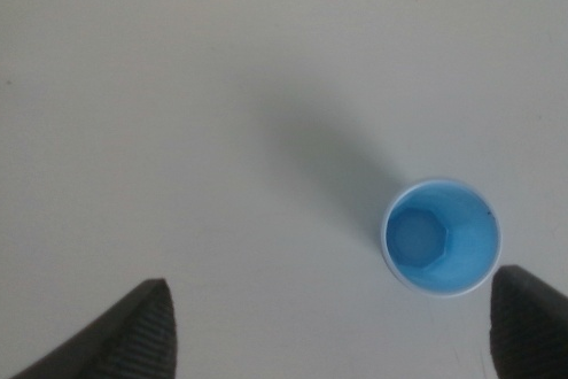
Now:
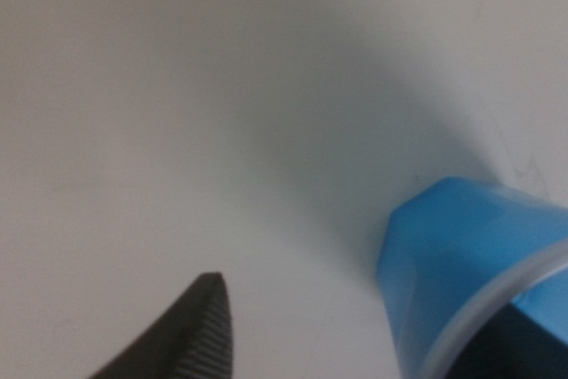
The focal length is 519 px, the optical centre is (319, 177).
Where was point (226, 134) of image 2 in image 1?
[320, 206]
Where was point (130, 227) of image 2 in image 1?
[286, 243]
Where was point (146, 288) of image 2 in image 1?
[292, 268]
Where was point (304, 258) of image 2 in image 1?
[352, 254]
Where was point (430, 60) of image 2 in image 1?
[392, 174]
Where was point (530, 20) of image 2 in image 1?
[427, 157]
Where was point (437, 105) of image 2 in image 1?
[397, 190]
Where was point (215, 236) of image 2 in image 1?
[317, 245]
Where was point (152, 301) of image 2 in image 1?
[294, 273]
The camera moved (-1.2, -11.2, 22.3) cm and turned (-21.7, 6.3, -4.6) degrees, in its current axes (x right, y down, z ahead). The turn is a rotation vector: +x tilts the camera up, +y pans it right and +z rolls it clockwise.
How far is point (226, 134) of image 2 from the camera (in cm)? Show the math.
Same point in image 1: (320, 206)
Lens distortion: small
Corrected for the turn = (320, 206) rotated by (21.7, -6.3, 4.6) degrees = (266, 0)
Parallax in y = 0 - 134 = -134 px
Pixels from centre = 0 - 177 = -177 px
Depth = (focal length · move down - pixels from centre · move ahead) / parallax = (519 · (-11.2) - (-177) · 22.3) / (-134) = (-5812.8 - (-3947.1)) / (-134) = -1865.7 / (-134) = 13.9 cm
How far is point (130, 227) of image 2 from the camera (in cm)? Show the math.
Same point in image 1: (286, 243)
Lens distortion: small
Corrected for the turn = (286, 243) rotated by (21.7, -6.3, 4.6) degrees = (229, 37)
Parallax in y = 37 - 227 = -190 px
Pixels from centre = 37 - 177 = -140 px
Depth = (focal length · move down - pixels from centre · move ahead) / parallax = (519 · (-11.2) - (-140) · 22.3) / (-190) = (-5812.8 - (-3122)) / (-190) = -2690.8 / (-190) = 14.2 cm
